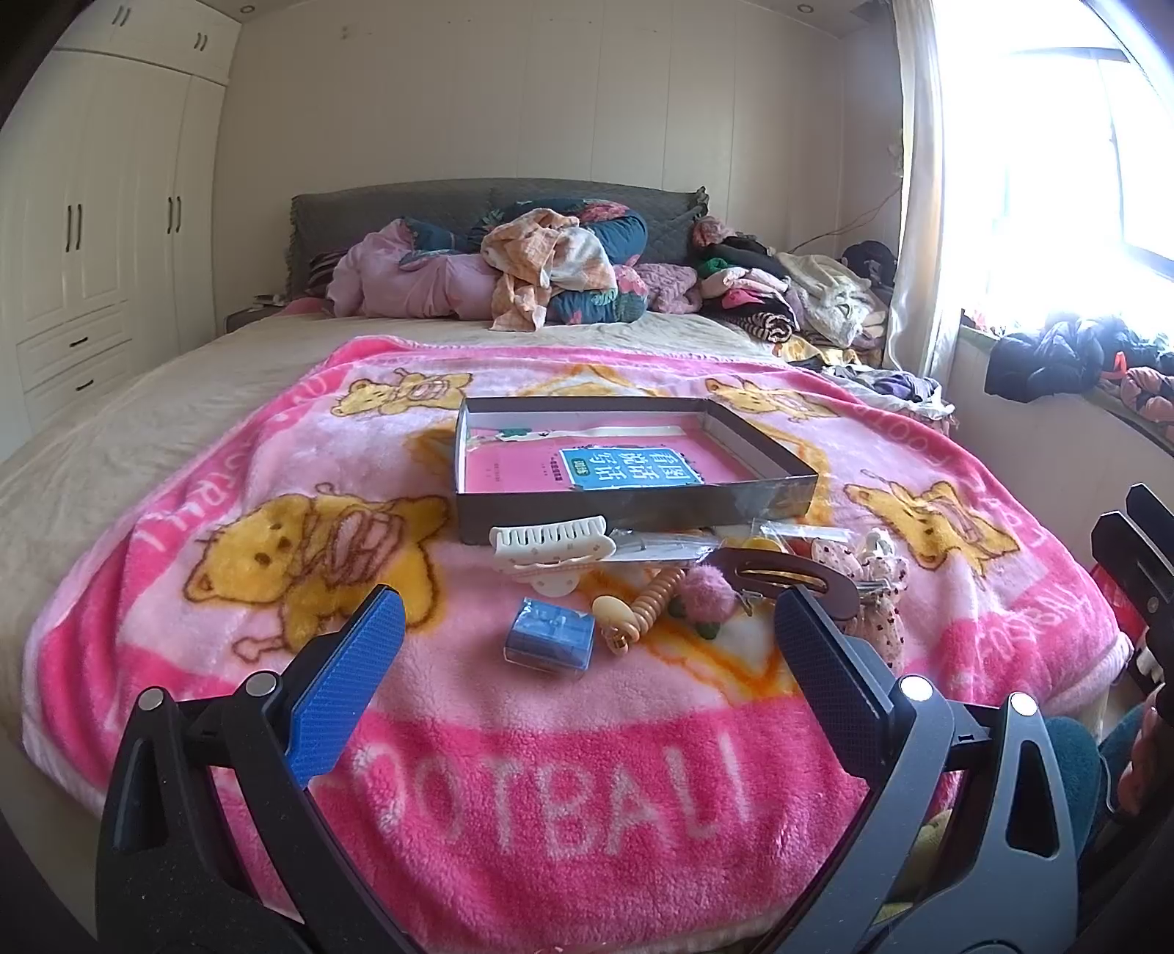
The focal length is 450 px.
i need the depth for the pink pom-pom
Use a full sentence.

The pink pom-pom sits 0.249 metres from the camera.

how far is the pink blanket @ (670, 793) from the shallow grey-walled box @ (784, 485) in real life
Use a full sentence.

A straight line from the shallow grey-walled box @ (784, 485) to the pink blanket @ (670, 793) would be 0.263 metres long.

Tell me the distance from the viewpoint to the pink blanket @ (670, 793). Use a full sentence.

The camera is separated from the pink blanket @ (670, 793) by 0.165 metres.

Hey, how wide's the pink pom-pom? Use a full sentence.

The real width of the pink pom-pom is roughly 0.030 metres.

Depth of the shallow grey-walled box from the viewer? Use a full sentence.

From the lens, the shallow grey-walled box is about 0.352 metres away.

